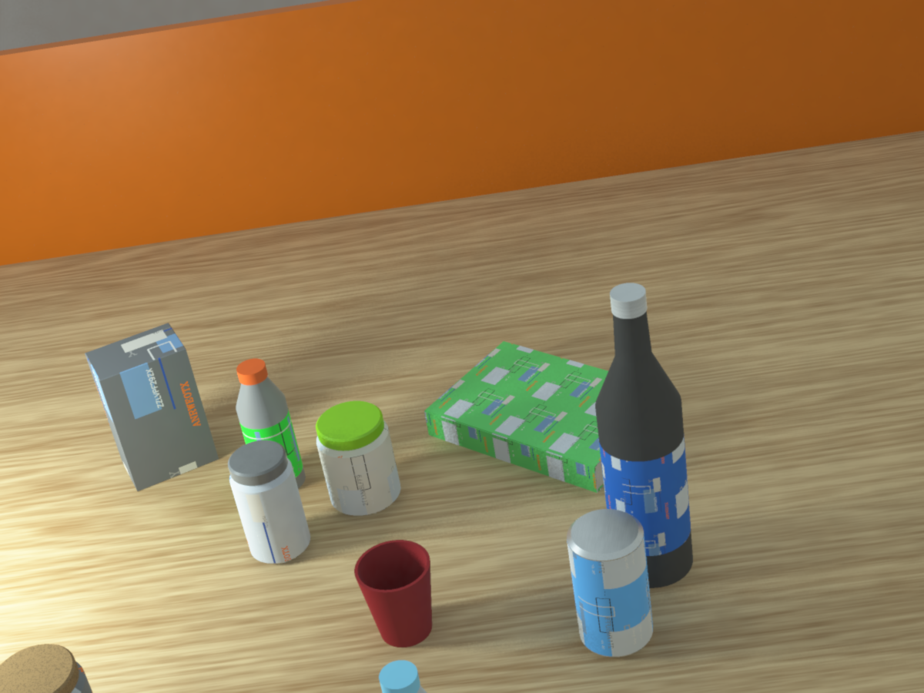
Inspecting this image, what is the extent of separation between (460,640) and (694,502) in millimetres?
283

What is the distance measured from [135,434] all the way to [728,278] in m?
0.740

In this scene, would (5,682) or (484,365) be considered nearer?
(5,682)

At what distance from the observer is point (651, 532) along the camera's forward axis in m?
1.285

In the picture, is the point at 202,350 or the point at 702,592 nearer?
the point at 702,592

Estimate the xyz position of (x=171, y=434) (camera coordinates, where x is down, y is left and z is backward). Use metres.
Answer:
(0.096, 0.317, -1.550)

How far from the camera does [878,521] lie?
1354 mm

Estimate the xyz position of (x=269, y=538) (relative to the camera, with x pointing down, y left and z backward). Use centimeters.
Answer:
(19.0, 19.1, -140.2)

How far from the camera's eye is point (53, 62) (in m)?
1.910

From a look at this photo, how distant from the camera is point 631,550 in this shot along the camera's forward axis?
1.194m

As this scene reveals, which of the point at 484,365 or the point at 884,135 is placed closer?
the point at 484,365

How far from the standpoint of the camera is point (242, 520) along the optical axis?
1.406 metres

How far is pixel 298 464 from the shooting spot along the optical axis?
59.80 inches

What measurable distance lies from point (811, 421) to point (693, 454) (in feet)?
0.435

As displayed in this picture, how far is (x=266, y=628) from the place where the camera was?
135.2 centimetres

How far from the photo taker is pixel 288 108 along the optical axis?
1.957 metres

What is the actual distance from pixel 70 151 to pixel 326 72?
37.8 centimetres
